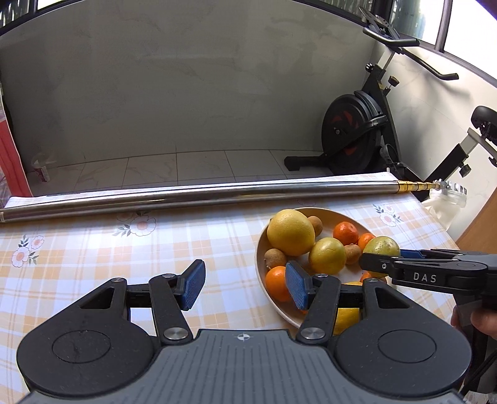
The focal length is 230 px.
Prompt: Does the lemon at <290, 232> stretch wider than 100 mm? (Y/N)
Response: N

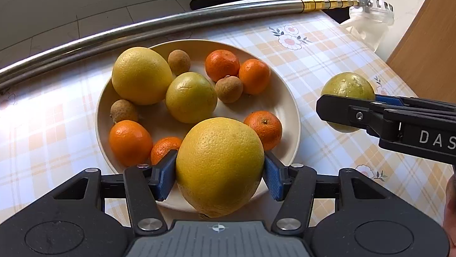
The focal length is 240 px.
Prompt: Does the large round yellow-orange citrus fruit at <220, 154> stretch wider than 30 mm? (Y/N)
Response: Y

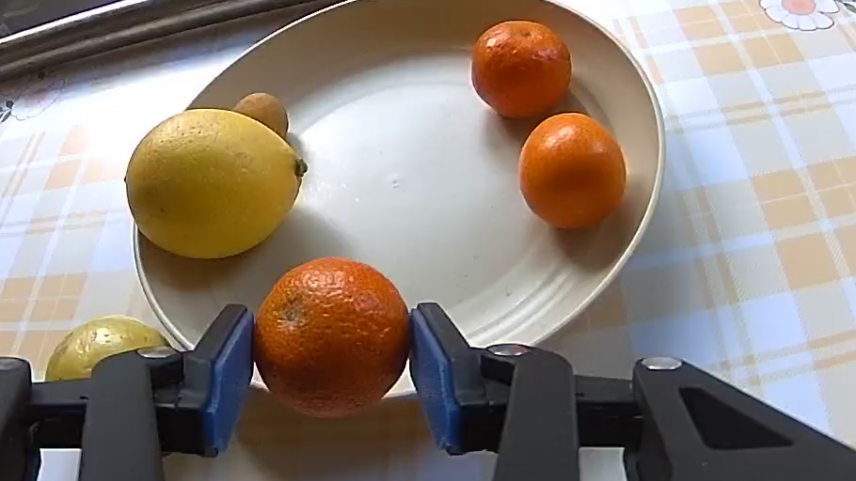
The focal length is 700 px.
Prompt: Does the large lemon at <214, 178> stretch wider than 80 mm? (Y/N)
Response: N

